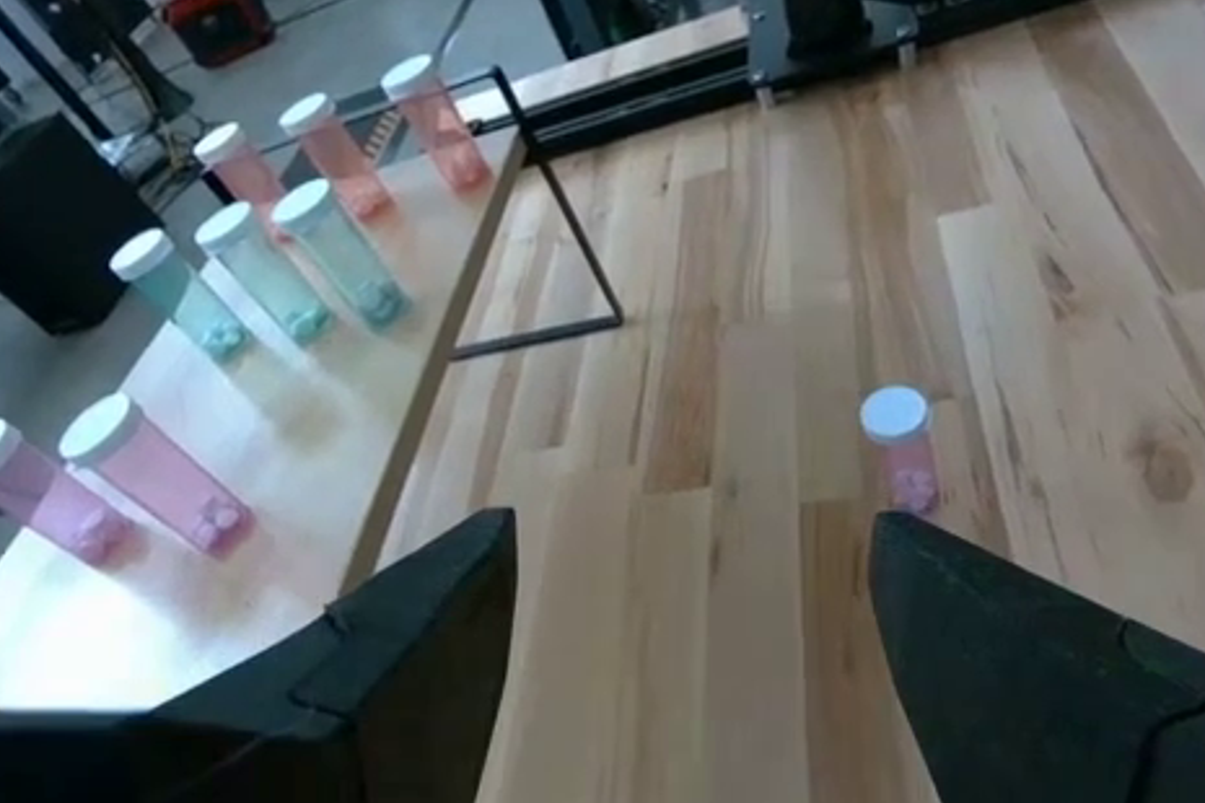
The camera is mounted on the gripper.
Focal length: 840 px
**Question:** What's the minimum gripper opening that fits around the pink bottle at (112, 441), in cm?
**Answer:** ~2.3 cm

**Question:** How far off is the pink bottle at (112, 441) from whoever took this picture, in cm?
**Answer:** ~27.4 cm

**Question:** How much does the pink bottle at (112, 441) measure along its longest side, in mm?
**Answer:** ~68 mm

